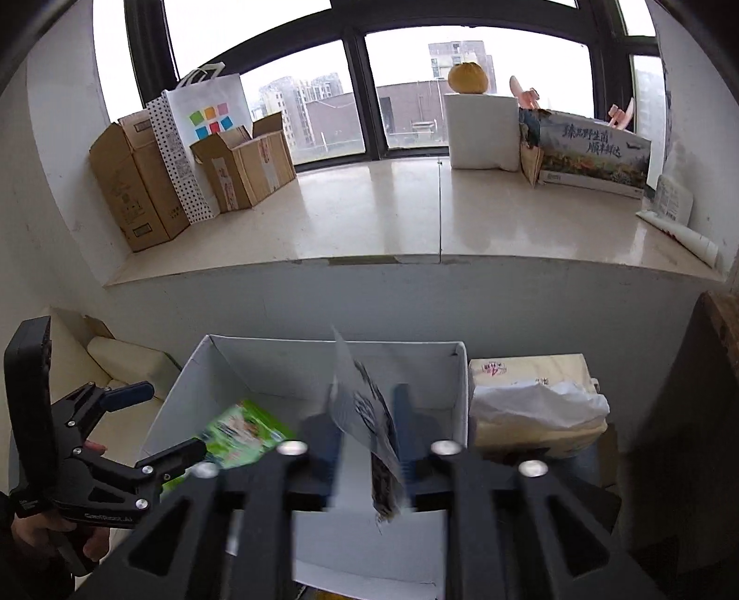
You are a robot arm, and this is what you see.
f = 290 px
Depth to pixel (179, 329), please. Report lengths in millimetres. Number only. 560
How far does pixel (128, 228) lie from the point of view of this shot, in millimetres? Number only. 606
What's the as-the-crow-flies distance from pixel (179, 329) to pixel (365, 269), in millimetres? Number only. 495
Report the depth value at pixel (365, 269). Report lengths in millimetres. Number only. 353
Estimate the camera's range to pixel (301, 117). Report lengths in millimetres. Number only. 742
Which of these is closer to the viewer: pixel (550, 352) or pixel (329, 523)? pixel (329, 523)
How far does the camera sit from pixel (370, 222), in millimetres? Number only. 421
